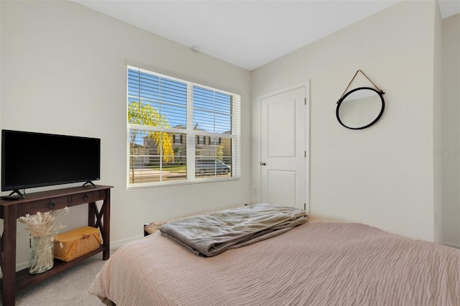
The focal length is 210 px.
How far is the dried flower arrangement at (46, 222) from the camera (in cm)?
168.4
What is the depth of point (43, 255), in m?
1.690
